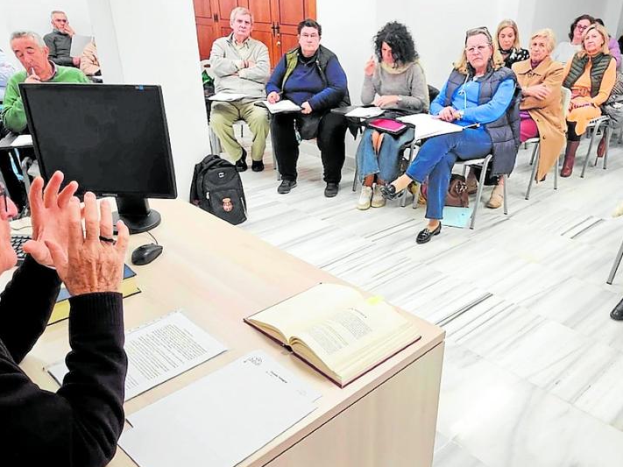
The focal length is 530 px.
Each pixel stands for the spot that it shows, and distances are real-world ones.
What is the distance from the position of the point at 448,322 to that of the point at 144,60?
2297 mm

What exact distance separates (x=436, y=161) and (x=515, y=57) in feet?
5.07

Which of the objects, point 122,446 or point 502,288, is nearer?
point 122,446

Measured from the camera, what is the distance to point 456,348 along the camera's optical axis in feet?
8.00

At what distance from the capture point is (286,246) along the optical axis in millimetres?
3434

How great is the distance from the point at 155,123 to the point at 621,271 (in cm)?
270

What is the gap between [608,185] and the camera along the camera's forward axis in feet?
14.7

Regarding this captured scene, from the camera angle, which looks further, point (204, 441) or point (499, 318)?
point (499, 318)

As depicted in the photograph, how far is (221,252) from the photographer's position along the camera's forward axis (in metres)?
1.58

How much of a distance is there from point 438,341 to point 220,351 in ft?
1.62

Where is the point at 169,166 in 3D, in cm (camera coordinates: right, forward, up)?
(-47, 169, 21)

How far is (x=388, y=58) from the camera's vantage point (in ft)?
13.3

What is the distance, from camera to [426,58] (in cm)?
515

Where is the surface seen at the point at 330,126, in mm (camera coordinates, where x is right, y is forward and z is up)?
(131, 4261, 831)

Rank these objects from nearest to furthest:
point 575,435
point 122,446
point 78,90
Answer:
point 122,446
point 78,90
point 575,435

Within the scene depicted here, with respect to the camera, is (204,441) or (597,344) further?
(597,344)

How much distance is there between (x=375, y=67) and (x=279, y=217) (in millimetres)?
1363

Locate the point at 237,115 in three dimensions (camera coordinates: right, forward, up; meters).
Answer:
(-0.69, 4.75, 1.05)

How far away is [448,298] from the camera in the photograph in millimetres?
2848

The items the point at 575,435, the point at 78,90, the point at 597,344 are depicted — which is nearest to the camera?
the point at 78,90

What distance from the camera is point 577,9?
5855 mm

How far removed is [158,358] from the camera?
3.60ft

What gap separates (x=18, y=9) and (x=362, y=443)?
7.01 metres
